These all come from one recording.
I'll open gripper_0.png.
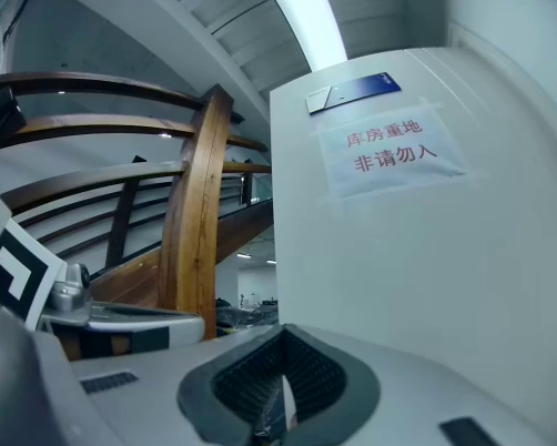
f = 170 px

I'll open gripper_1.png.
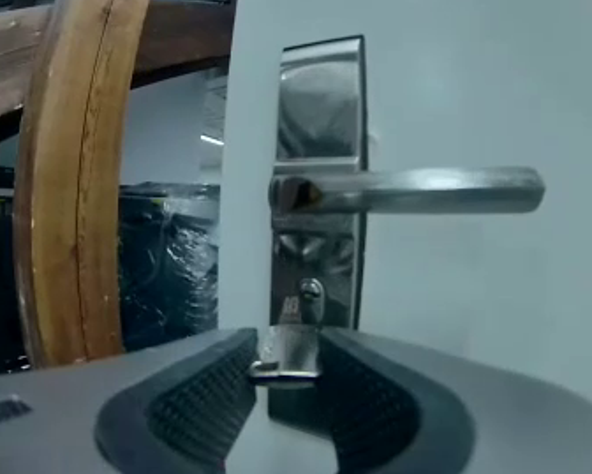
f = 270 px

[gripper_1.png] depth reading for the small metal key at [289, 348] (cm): 10.9
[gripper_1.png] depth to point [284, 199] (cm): 13.8
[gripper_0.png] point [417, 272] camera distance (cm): 23.0
